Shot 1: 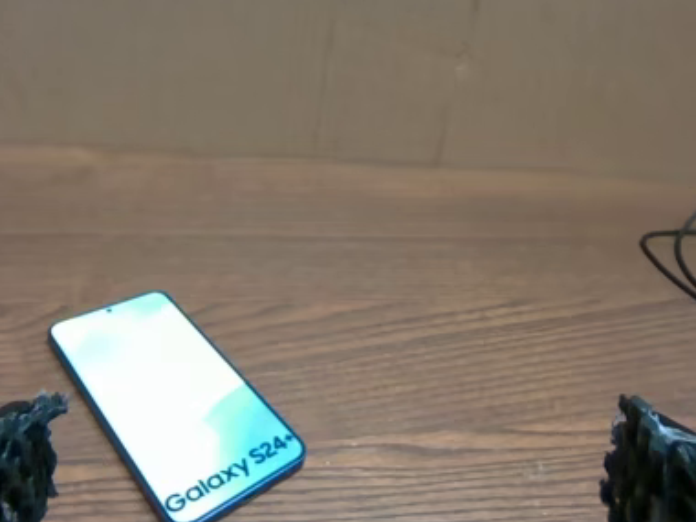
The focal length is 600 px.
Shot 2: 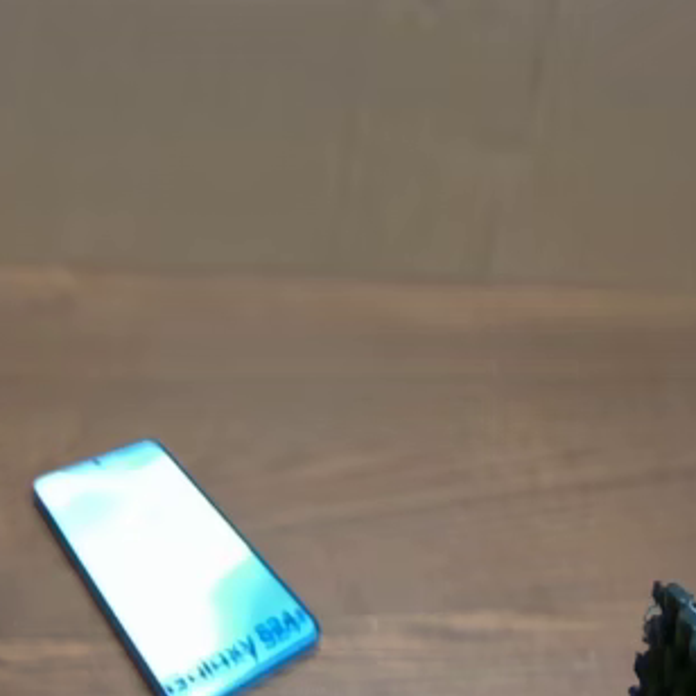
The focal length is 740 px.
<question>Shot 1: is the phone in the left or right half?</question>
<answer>left</answer>
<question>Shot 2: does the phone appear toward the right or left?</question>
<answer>left</answer>
